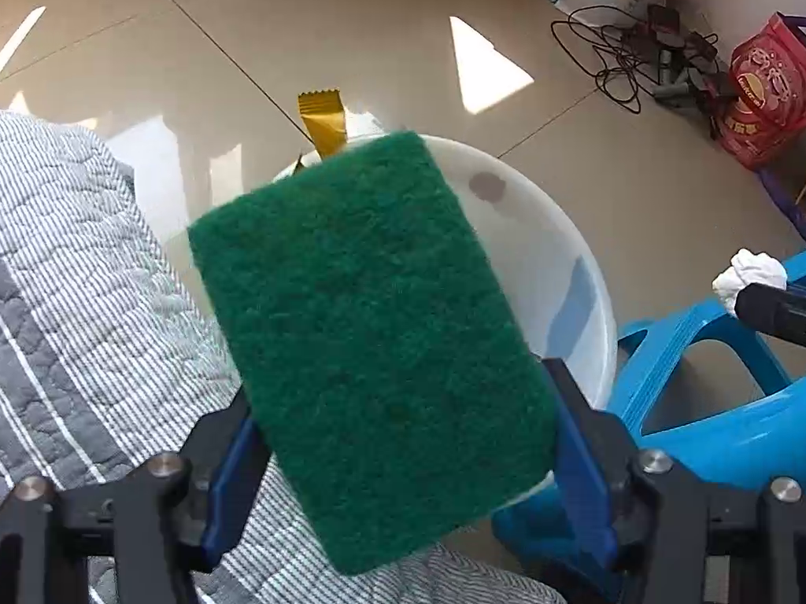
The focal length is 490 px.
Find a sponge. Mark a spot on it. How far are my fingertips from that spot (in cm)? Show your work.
Where the fingertips would meet: pixel (405, 373), depth ≈ 13.1 cm
Sponge: pixel (374, 343), depth ≈ 9.6 cm
Ahead = object depth − fingertip depth = 9.6 − 13.1 = -3.5 cm
Right of the fingertips ≈ -0.6 cm
Down from the fingertips ≈ -1.6 cm
Straight-line distance = √(ahead² + right² + down²) = √((-3.5)² + (-0.6)² + (-1.6)²) = 3.9 cm
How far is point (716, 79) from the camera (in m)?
0.948
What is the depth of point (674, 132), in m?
0.957
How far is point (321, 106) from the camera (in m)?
0.211
